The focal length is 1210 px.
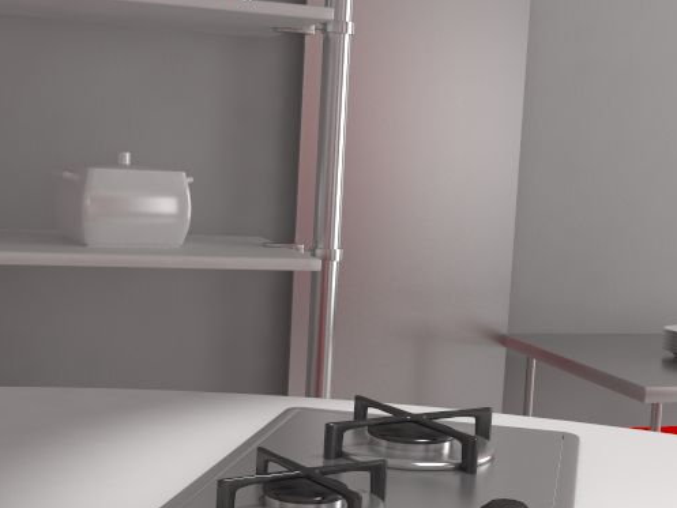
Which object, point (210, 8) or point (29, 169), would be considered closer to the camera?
point (210, 8)

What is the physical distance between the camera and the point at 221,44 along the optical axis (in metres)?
2.97

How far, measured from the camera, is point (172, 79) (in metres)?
2.95

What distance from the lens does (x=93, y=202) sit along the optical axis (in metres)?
2.48

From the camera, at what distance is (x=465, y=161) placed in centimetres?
312

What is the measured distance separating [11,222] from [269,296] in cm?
65

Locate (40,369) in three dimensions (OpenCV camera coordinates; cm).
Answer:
(-71, 28, 292)

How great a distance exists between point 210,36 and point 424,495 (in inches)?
85.4

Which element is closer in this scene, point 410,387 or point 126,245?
point 126,245

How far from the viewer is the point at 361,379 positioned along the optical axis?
10.2ft

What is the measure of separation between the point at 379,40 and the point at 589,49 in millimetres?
633

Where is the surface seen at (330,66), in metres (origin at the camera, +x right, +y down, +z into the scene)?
(-0.02, -0.42, 2.71)

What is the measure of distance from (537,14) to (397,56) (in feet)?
1.47

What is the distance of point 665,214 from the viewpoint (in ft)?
11.2

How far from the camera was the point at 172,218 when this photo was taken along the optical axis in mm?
2555

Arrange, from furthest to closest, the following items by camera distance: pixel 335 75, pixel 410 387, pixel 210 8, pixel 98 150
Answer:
pixel 410 387, pixel 98 150, pixel 335 75, pixel 210 8

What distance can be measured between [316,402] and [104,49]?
1791mm

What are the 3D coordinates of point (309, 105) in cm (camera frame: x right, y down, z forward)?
(-7, -36, 299)

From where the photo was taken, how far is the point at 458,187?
10.3ft

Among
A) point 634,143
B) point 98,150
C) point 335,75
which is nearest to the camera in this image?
point 335,75

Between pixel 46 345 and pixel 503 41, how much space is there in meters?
1.38

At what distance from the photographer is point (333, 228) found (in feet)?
9.01

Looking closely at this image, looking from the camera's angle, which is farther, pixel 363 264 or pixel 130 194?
pixel 363 264
